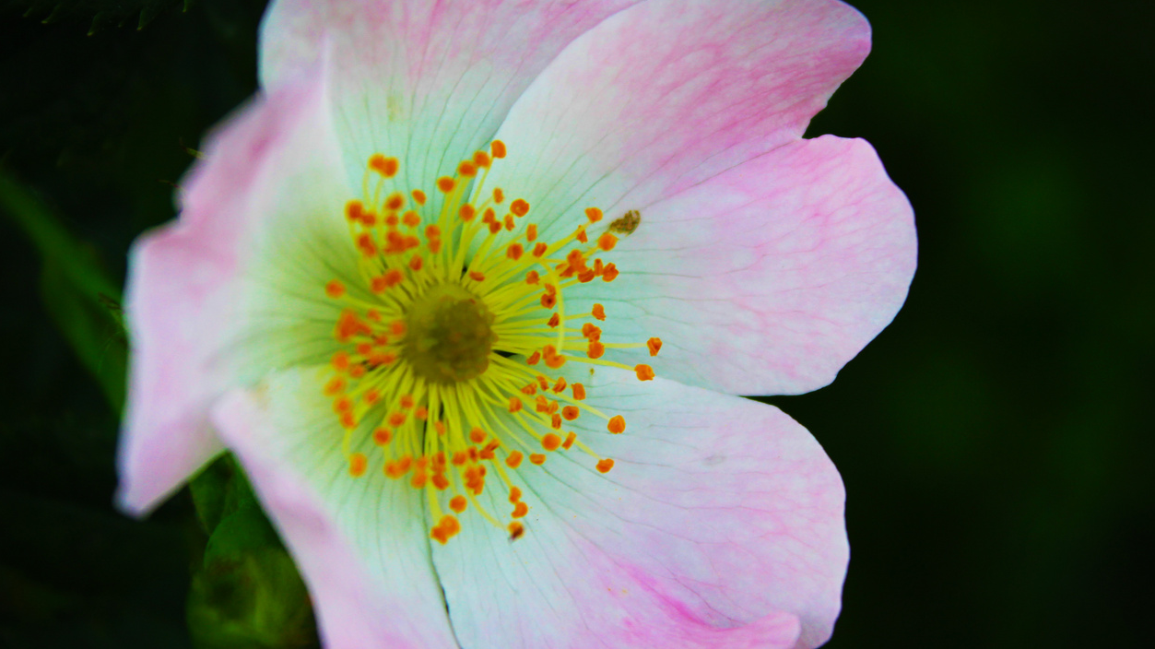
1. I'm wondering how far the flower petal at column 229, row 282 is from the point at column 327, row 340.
16 mm
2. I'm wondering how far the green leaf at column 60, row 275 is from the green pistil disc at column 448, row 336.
22 mm
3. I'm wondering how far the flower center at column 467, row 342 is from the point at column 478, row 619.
17 mm
